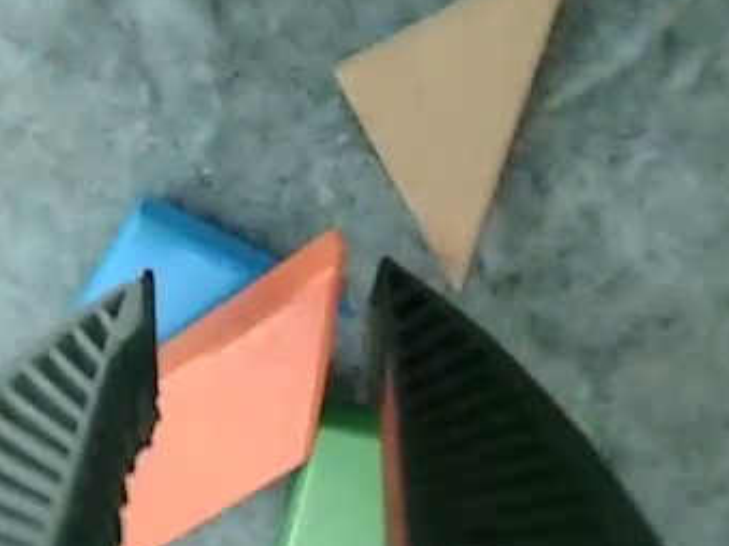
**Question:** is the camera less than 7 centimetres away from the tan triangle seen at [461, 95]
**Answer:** No.

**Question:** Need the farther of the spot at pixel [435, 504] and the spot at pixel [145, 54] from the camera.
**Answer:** The spot at pixel [145, 54].

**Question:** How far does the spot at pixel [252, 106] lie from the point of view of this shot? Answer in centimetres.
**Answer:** ~12.9 centimetres.

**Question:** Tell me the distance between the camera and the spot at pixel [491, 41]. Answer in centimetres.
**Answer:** ~12.4 centimetres.

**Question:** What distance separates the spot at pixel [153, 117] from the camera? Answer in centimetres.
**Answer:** ~12.8 centimetres.

